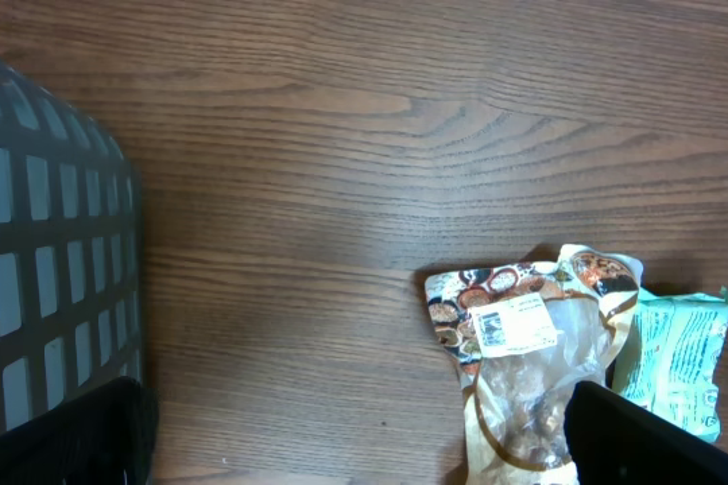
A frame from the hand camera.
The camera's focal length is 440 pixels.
| L/R offset to the snack bag at (670, 354) | right by 0.220 meters |
| measured depth of the snack bag at (670, 354) | 0.305 meters |
